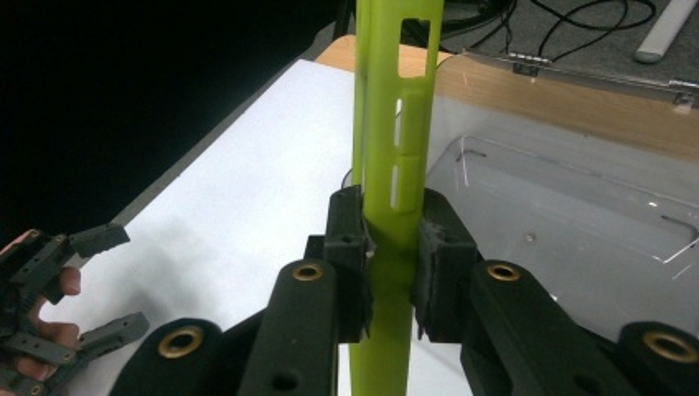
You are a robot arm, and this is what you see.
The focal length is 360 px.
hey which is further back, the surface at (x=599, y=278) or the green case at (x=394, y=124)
The surface at (x=599, y=278)

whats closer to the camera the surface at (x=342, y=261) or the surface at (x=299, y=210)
The surface at (x=342, y=261)

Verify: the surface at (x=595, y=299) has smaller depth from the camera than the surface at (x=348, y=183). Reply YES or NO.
YES

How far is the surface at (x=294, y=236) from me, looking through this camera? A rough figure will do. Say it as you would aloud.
Thirty-seven centimetres

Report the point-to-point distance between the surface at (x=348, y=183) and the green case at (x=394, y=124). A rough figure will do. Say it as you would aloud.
Thirty-one centimetres

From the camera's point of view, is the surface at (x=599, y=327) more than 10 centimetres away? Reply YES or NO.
YES

